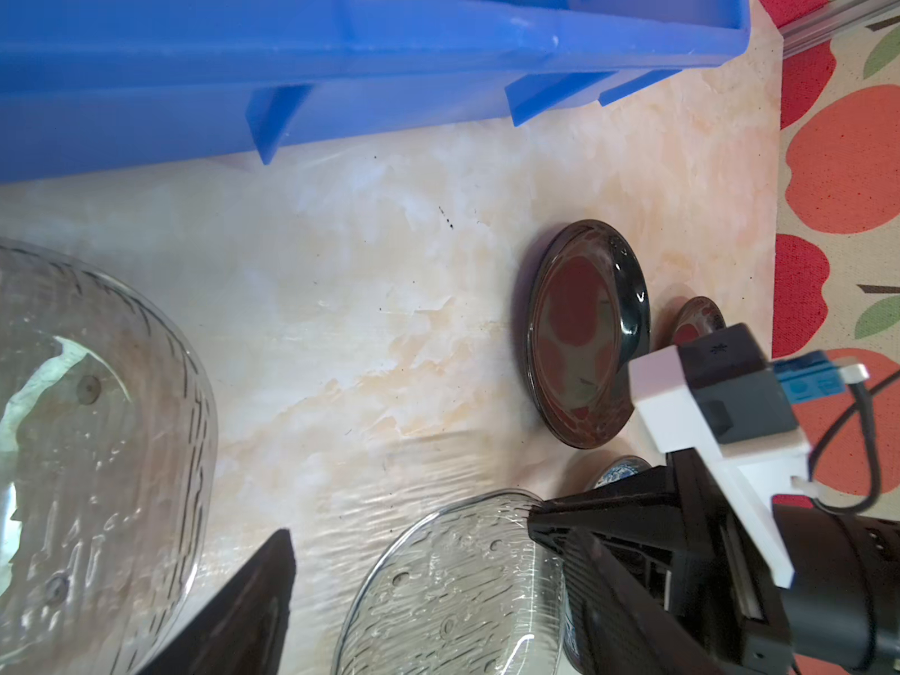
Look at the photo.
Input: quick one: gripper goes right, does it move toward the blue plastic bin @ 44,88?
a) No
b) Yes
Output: a
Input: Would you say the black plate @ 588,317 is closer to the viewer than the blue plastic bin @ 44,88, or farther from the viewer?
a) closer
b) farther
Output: b
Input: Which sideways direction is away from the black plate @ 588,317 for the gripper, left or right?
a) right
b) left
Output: b
